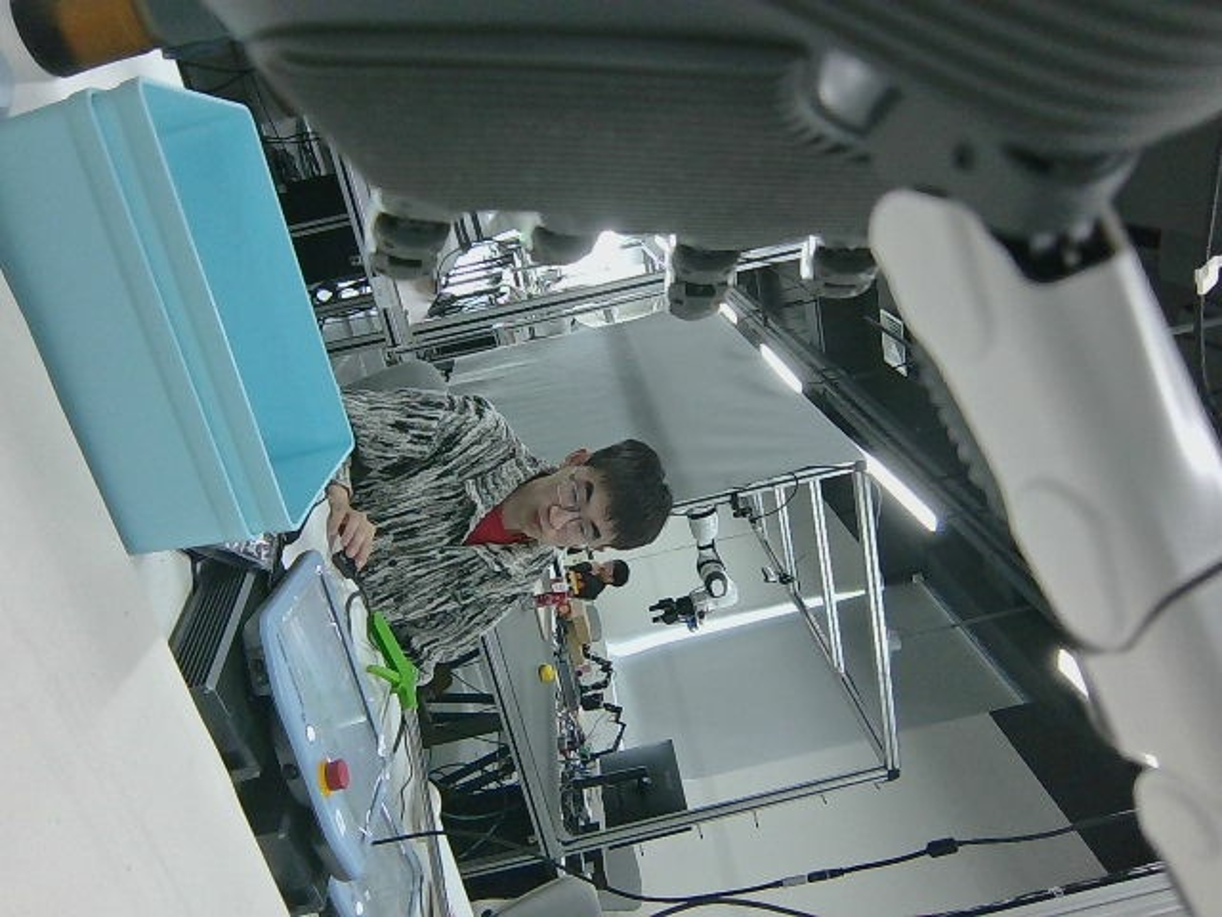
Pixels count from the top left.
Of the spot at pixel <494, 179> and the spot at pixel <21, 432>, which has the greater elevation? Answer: spot at pixel <494, 179>
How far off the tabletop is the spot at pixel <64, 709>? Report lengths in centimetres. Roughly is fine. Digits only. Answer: 0
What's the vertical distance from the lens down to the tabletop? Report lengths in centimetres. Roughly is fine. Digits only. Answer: 38
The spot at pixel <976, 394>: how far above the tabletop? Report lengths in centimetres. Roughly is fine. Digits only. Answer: 42
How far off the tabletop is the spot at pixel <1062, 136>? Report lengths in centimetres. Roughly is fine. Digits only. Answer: 42
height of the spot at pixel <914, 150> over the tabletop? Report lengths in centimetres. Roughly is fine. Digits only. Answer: 41
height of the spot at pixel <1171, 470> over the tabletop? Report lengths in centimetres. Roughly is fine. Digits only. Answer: 43
